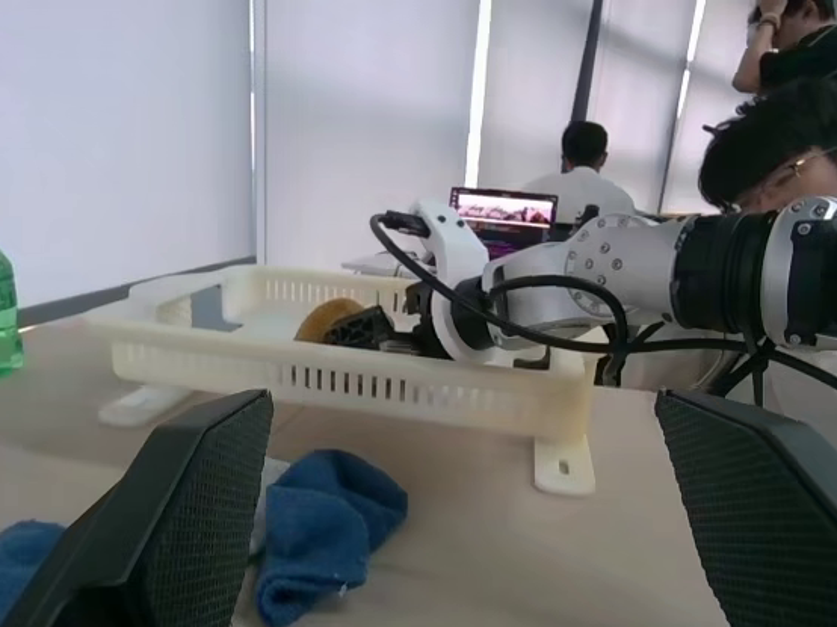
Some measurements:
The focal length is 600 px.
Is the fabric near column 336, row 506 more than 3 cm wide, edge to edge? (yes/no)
yes
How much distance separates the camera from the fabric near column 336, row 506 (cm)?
32.6 cm
